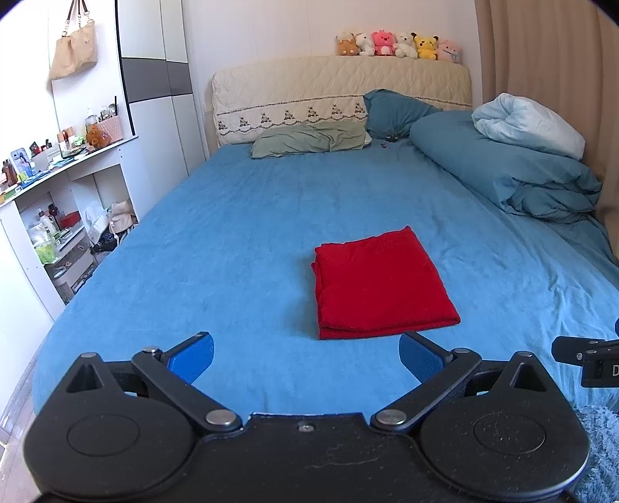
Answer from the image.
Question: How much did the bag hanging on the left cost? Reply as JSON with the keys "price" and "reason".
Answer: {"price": null, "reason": "I can't tell what the bag cost from a photo, as no price is visible."}

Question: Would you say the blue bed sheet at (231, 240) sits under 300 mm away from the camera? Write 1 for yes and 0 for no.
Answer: 0

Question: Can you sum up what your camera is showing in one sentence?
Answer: My black gripper is in front of a bed with a blue sheet, on which a folded red cloth lies, with pillows and bunched bedding toward the back, a row of plush toys above the padded headboard, and a cluttered white table on the left.

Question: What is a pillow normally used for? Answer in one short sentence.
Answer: It supports a person's head while they sleep or rest.

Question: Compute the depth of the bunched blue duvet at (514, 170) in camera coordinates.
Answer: 649 mm

